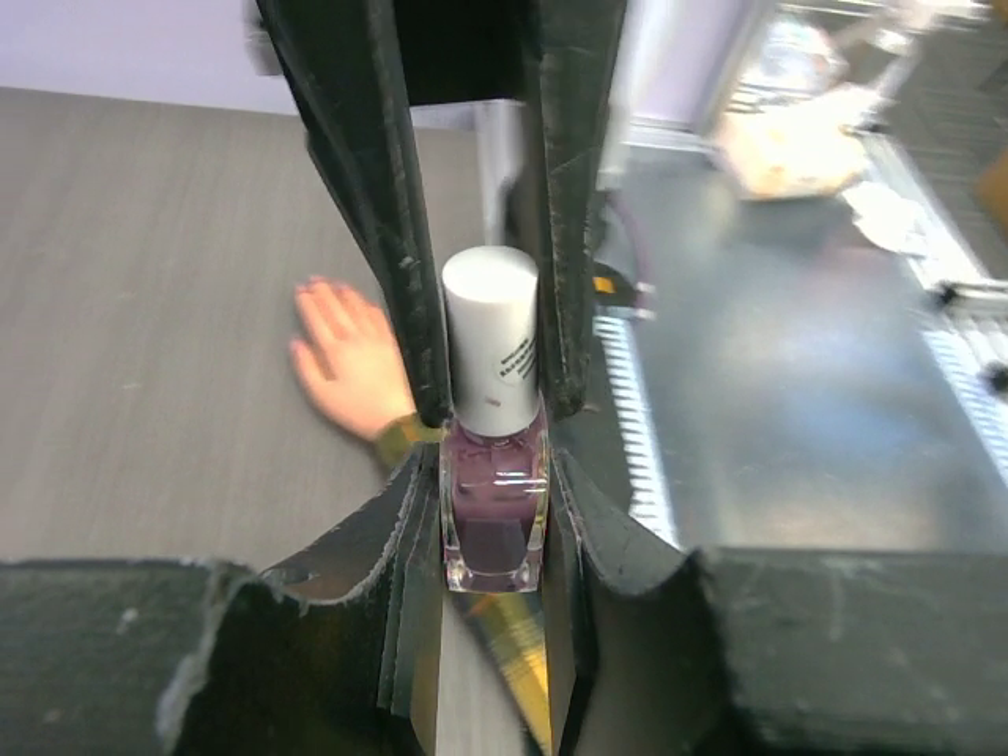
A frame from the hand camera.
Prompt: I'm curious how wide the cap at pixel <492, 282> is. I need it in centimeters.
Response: About 1.4 cm, judging by the image.

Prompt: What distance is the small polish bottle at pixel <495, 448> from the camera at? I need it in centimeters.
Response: 11.2 cm, roughly.

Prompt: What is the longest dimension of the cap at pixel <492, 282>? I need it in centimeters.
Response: I make the cap at pixel <492, 282> about 3.3 cm.

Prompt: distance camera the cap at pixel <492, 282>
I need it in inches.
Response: It's roughly 3.7 in from the lens.

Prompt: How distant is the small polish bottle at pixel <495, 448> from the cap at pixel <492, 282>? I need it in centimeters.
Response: Estimated: 3.2 cm.

